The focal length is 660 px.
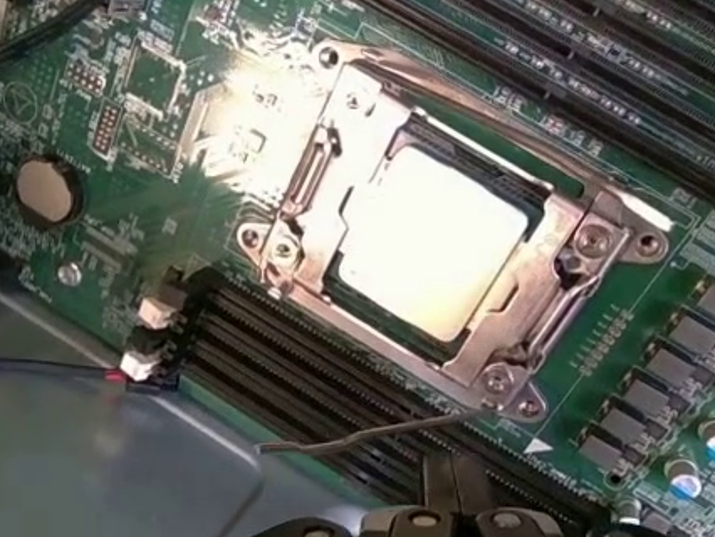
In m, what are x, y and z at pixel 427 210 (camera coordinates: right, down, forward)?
(0.018, -0.015, 0.171)

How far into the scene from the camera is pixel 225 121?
0.625 ft

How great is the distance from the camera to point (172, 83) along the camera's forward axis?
0.633 feet

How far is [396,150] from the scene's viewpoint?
0.171m

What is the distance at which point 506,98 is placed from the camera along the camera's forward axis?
162 millimetres

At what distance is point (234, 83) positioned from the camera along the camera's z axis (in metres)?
0.187

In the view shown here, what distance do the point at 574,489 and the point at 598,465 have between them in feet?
0.036

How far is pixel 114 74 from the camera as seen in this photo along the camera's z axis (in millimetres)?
198

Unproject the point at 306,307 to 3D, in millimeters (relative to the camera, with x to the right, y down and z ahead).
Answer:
(-15, 12, 197)

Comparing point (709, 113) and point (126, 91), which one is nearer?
point (709, 113)

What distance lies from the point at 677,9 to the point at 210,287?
14.2 centimetres

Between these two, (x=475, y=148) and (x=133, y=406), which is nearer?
(x=475, y=148)

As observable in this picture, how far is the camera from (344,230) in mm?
181

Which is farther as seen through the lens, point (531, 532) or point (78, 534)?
point (78, 534)

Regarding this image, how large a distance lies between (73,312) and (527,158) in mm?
160

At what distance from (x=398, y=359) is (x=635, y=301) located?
0.067 metres

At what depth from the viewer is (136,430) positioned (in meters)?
0.204

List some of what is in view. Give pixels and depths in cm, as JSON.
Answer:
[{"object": "socket", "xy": [601, 240], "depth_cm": 16.0}]
